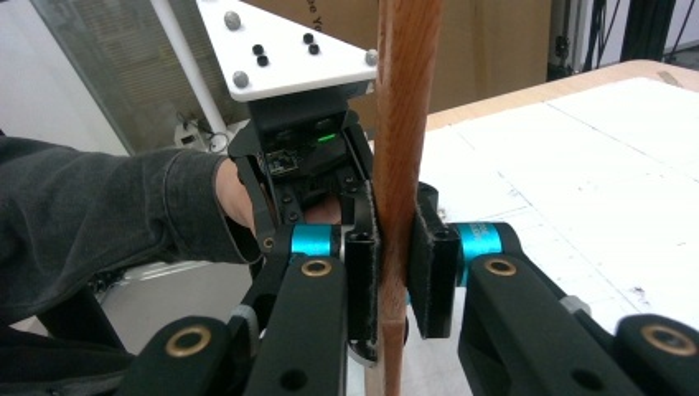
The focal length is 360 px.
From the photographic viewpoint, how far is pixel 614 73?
1.762 ft

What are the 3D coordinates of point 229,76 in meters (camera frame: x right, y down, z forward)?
(-0.051, -0.051, 0.152)

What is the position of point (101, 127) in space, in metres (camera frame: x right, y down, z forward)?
(-1.604, -0.447, 2.294)

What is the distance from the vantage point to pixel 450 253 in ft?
0.25

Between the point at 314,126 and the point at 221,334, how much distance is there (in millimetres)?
142

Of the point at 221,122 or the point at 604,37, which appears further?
the point at 221,122

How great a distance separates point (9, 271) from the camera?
0.30 metres

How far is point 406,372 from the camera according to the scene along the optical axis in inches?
8.58

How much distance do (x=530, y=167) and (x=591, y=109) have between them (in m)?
0.15

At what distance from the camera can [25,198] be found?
29.0cm

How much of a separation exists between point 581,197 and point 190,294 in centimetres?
135.3

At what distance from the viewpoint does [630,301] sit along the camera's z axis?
221 mm

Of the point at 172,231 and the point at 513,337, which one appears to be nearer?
the point at 513,337

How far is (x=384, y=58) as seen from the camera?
0.07 meters

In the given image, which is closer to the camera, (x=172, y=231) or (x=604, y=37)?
(x=172, y=231)

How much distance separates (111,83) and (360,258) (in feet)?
9.20

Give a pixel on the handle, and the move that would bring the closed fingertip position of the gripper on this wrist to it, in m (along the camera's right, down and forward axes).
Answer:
(408, 108), offset (0.003, -0.025, -0.037)

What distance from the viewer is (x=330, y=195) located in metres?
0.21
